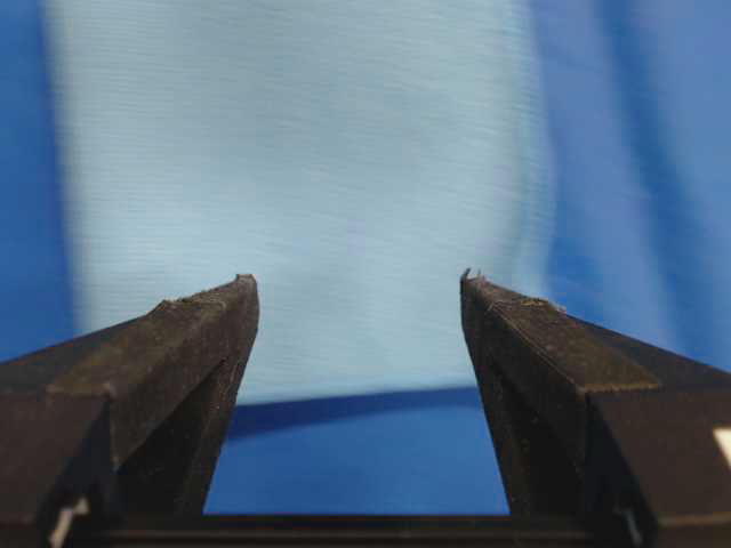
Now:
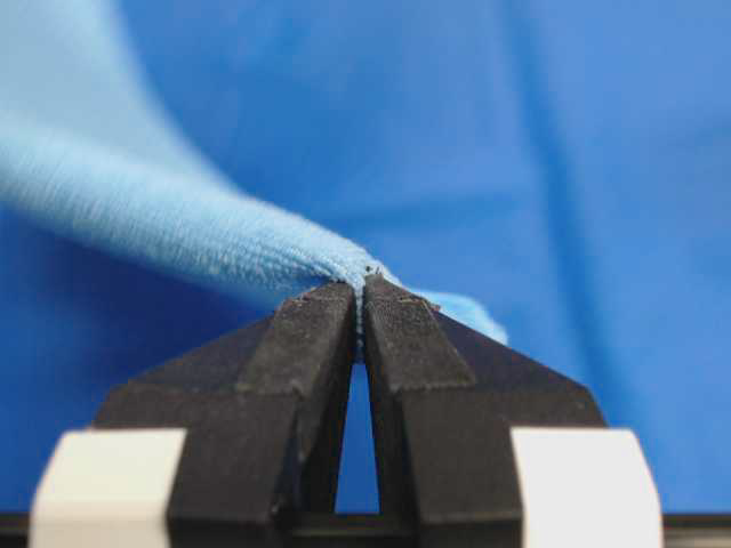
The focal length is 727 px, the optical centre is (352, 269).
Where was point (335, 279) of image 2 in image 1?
moved
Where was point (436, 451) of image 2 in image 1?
on the gripper
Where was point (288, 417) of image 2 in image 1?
on the gripper
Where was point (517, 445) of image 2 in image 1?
on the gripper
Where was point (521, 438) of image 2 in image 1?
on the gripper
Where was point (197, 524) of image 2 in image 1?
on the gripper
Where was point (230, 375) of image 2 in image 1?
on the gripper
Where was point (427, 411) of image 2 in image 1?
on the gripper
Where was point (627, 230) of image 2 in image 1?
out of view
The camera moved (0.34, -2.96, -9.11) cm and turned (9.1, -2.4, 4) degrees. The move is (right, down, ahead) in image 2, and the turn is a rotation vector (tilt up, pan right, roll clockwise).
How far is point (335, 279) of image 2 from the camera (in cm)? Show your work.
In image 1: it moved, so can't triangulate
Depth by eye ≈ 15.9 cm
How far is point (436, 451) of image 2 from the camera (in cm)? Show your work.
In image 1: it moves with the camera, so can't triangulate
Depth by eye ≈ 8.6 cm
